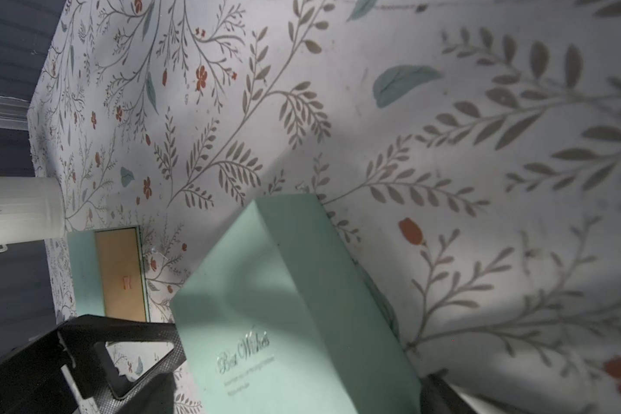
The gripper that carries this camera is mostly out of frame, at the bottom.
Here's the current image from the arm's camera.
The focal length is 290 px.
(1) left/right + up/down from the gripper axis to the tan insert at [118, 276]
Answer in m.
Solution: 0.16 m left, 0.06 m down
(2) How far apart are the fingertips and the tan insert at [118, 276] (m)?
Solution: 0.22 m
